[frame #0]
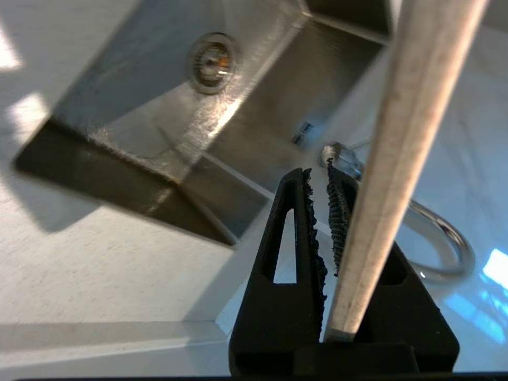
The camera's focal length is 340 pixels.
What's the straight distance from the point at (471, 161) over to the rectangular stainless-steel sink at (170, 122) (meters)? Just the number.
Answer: 0.538
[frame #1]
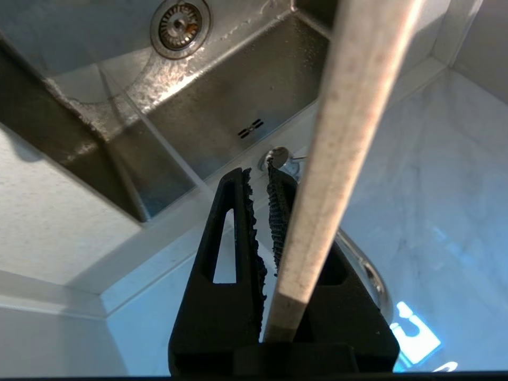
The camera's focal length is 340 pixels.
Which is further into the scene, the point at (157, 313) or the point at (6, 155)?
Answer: point at (157, 313)
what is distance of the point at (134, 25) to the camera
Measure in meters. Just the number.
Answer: 0.521
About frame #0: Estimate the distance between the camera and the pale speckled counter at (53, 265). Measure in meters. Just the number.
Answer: 0.388
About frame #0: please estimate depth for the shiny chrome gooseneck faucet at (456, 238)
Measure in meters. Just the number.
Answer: 0.513
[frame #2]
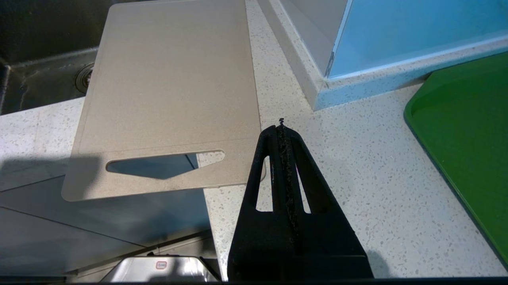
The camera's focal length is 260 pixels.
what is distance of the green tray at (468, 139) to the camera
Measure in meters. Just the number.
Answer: 0.319
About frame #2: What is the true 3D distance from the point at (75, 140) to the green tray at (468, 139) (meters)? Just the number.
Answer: 0.514
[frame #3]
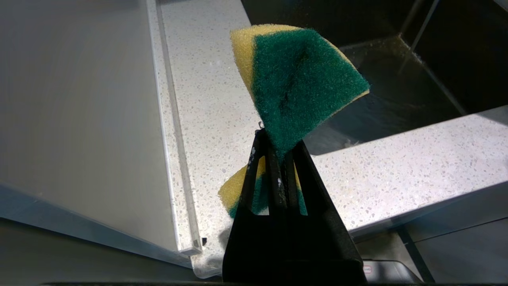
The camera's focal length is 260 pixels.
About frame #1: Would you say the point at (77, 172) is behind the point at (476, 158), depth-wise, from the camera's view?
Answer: no
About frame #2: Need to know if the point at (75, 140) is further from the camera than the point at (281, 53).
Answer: no
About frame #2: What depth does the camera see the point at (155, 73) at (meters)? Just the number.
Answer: 0.394
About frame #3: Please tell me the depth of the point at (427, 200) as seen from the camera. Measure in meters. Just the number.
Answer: 0.332
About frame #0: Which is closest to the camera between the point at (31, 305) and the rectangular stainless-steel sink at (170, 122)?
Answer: point at (31, 305)
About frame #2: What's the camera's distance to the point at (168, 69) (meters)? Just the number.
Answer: 0.396
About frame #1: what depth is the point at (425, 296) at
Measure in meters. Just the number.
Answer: 0.547
